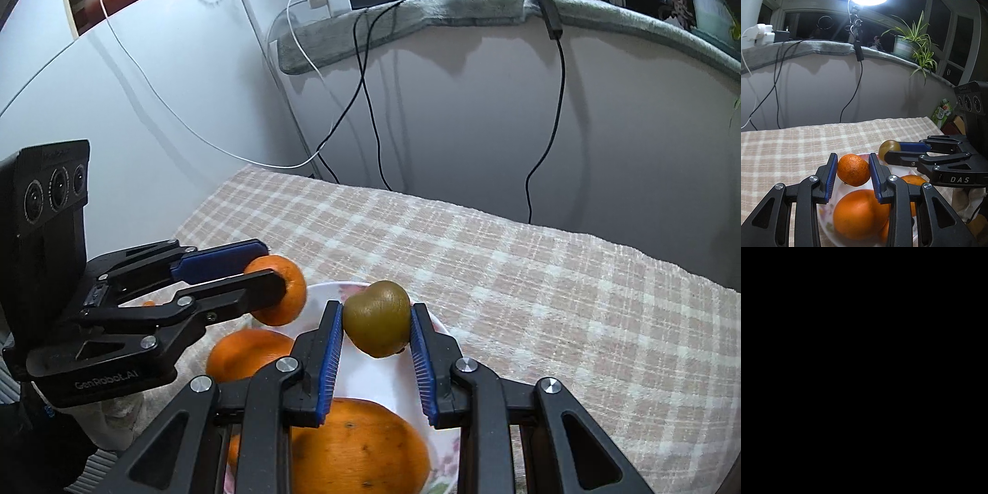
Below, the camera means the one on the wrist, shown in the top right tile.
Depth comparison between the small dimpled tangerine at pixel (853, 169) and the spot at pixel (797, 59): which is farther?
The spot at pixel (797, 59).
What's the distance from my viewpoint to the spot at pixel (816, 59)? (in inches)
12 inches.
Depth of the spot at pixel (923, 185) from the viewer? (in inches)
3 inches.
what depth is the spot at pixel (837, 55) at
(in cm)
31 centimeters.
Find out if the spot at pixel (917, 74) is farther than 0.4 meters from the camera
Yes.
